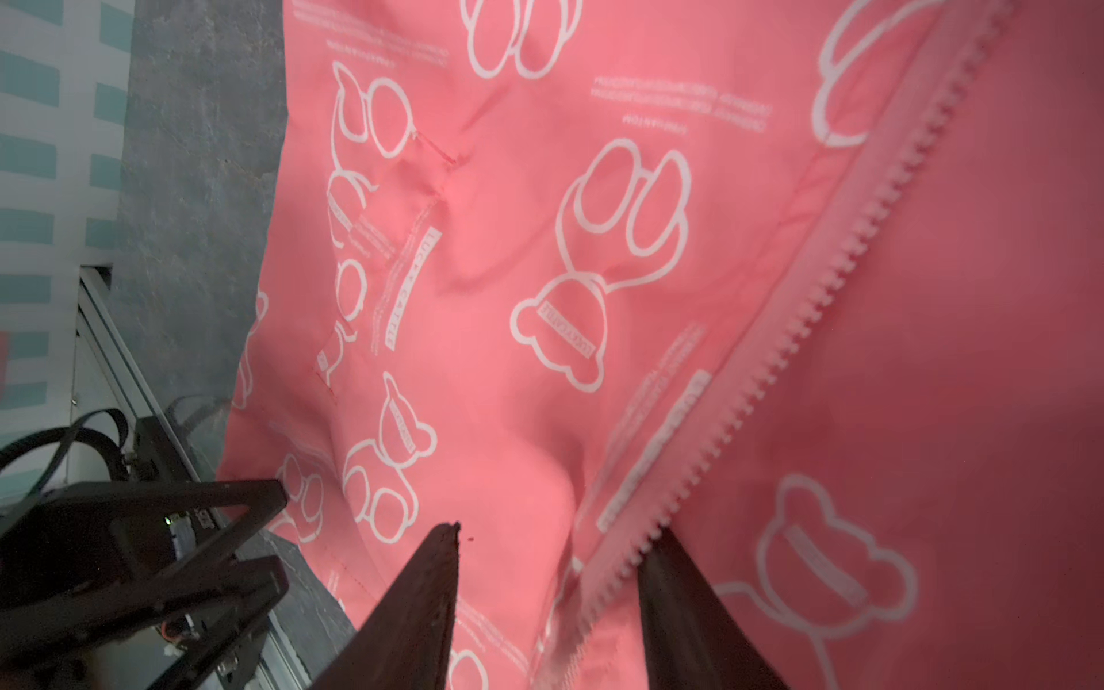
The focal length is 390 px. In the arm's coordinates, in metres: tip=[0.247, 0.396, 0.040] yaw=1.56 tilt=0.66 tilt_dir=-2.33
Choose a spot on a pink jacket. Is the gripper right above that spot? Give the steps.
Pink jacket: at (588, 199)
Where the gripper would land: (569, 532)
Offset right in the picture: about 0.003 m
Offset up in the picture: about 0.085 m
Picture right, in the arm's axes = (cos(yaw), sin(yaw)) = (cos(1.56), sin(1.56)) = (0.011, 1.000)
Picture up, in the arm's axes = (-sin(yaw), cos(yaw)) = (-1.000, 0.011)
Move = offset right * picture right + offset up * picture up = 0.003 * (0.011, 1.000) + 0.085 * (-1.000, 0.011) = (-0.085, 0.004) m
Target = tip + move = (0.247, 0.396) + (-0.085, 0.004) = (0.162, 0.400) m
Distance to move = sqrt((-0.085)^2 + 0.004^2) = 0.085 m
Lined up (within 0.02 m)? 0.085 >= 0.02, so no
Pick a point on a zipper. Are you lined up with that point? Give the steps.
Zipper: at (968, 30)
Where the gripper would land: (569, 532)
Offset right in the picture: about 0.077 m
Offset up in the picture: about 0.103 m
Picture right, in the arm's axes = (cos(yaw), sin(yaw)) = (cos(1.56), sin(1.56)) = (0.011, 1.000)
Picture up, in the arm's axes = (-sin(yaw), cos(yaw)) = (-1.000, 0.011)
Move = offset right * picture right + offset up * picture up = 0.077 * (0.011, 1.000) + 0.103 * (-1.000, 0.011) = (-0.102, 0.078) m
Target = tip + move = (0.247, 0.396) + (-0.102, 0.078) = (0.145, 0.474) m
Distance to move = sqrt((-0.102)^2 + 0.078^2) = 0.128 m
Lined up (within 0.02 m)? 0.128 >= 0.02, so no
